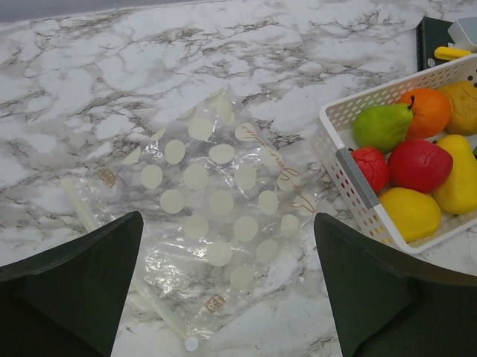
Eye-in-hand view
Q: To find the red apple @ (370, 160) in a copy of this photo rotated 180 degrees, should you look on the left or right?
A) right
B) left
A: B
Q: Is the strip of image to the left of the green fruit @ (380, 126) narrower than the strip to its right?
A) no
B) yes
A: A
